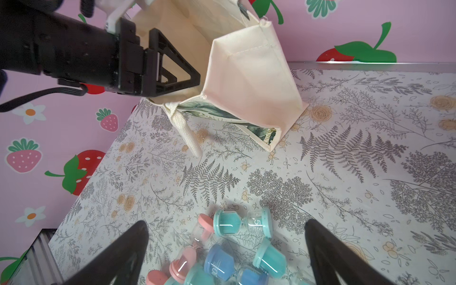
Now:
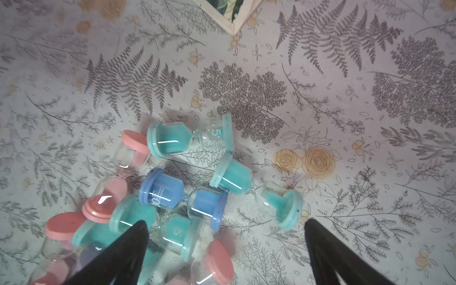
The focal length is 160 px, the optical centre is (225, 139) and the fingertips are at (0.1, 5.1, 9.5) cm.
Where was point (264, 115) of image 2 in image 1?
[295, 210]
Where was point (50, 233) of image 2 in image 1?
[148, 282]
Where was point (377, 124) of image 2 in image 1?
[405, 228]
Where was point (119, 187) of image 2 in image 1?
[191, 255]
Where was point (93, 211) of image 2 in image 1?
[175, 272]
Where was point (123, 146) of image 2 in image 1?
[198, 224]
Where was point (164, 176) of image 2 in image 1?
[221, 252]
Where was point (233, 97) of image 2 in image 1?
[271, 194]
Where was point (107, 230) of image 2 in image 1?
out of view
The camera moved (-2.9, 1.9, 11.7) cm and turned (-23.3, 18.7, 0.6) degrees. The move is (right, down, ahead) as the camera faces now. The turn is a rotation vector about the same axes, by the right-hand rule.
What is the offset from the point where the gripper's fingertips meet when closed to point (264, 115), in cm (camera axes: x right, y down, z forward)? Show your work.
Same point in image 1: (295, 210)
Lens distortion: small, but non-square pixels can throw off triangulation
Depth by eye ≈ 21.8 cm
Right of the camera ≈ 5.3 cm
Down from the camera ≈ -3.1 cm
From the fingertips = (right, down, depth) - fingertips = (5.3, -3.1, 21.8) - (0.1, 5.1, 9.5) = (5.2, -8.2, 12.3) cm
Would the fingertips close on that exact spot? no
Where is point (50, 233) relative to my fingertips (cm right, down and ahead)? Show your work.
Same point in image 1: (148, 282)
Lens distortion: small
With the camera's turn undone = (148, 282) rotated by (23.3, -18.7, -0.6) degrees = (102, 210)
Shift in x = 102 - 50 = 52 px
Pixels from centre = 102 - 225 = -123 px
Depth = (focal length × move right - pixels from centre × move ahead) / shift = (160 × (-2.9) - (-123) × 11.7) / 52 = (-464 - (-1439.1)) / 52 = 975.1 / 52 = 18.8 cm
Right of the camera ≈ -20.6 cm
Down from the camera ≈ 10.4 cm
From the fingertips = (right, down, depth) - fingertips = (-20.6, 10.4, 18.8) - (0.1, 5.1, 9.5) = (-20.7, 5.3, 9.3) cm
Would the fingertips close on that exact spot? no
